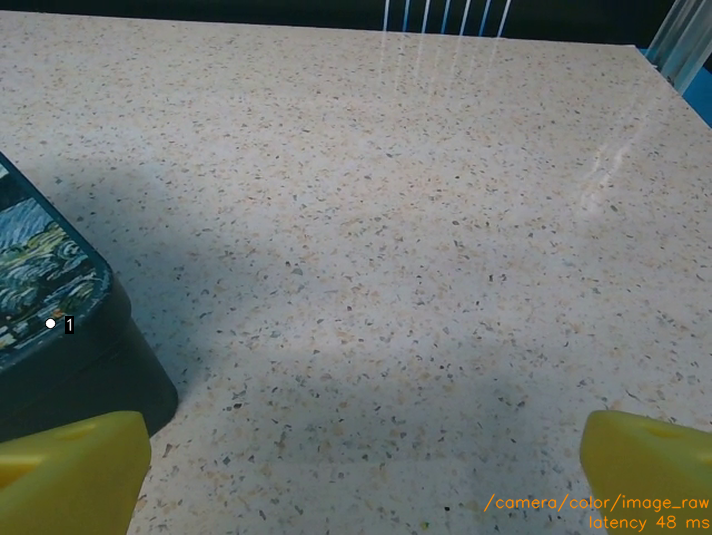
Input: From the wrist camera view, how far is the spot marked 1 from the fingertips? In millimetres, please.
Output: about 77 millimeters
